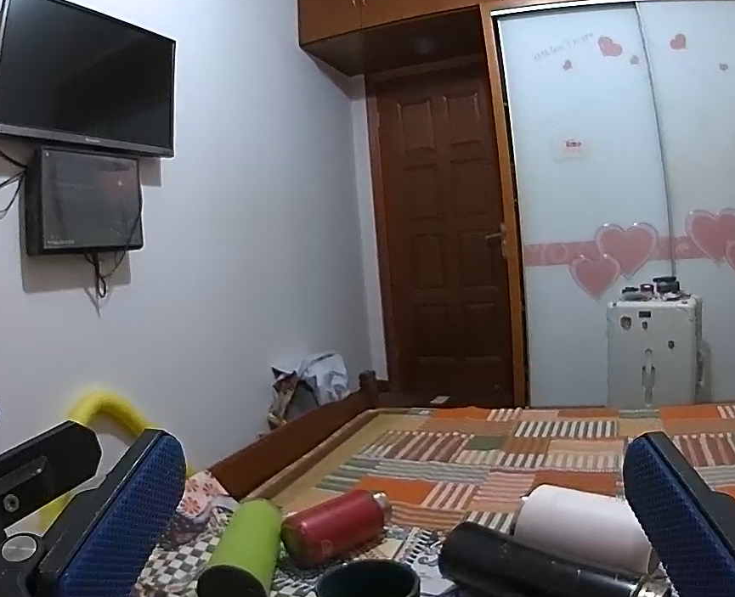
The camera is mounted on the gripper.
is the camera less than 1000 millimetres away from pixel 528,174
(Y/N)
N

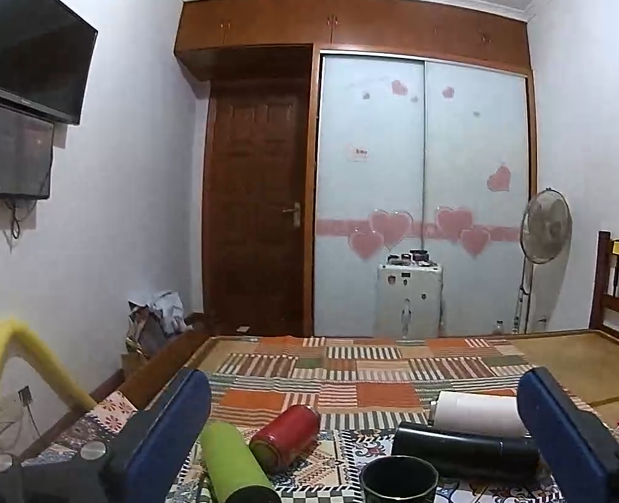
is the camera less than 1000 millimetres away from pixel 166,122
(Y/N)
N

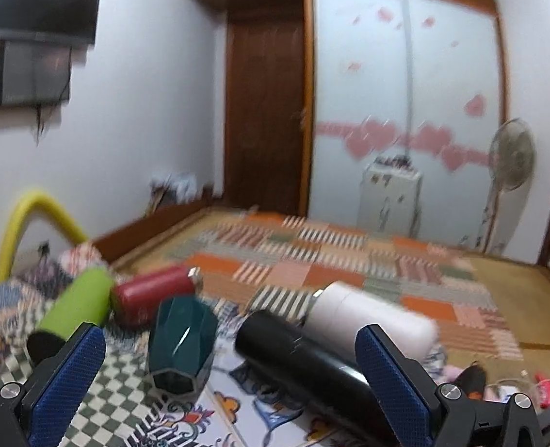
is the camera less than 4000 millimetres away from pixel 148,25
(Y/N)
Y

